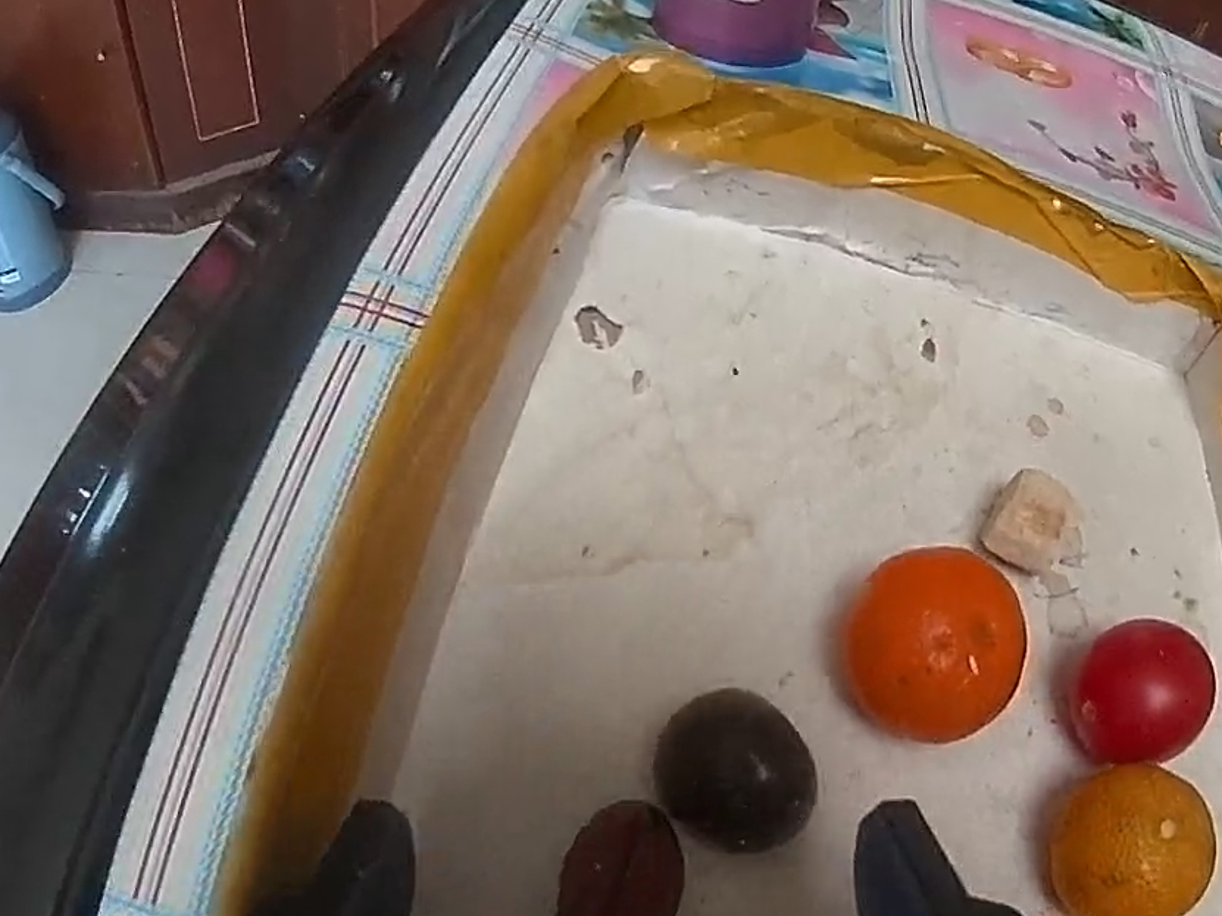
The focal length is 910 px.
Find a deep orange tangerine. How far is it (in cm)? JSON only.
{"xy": [934, 643], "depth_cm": 14.6}
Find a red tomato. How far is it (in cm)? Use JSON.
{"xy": [1141, 691], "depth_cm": 15.0}
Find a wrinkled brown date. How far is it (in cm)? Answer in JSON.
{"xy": [616, 890], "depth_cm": 13.2}
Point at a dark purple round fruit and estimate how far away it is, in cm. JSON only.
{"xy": [735, 771], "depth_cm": 13.8}
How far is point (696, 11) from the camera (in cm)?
28.2
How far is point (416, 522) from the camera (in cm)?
14.0
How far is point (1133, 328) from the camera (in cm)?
22.0
